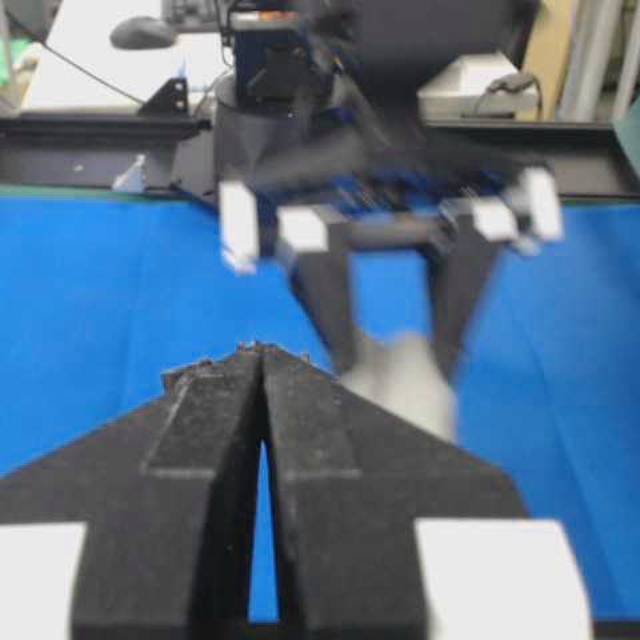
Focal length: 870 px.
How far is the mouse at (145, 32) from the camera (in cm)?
125.7
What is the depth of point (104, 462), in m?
0.087
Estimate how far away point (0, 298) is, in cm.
65.7
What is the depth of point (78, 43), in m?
1.274
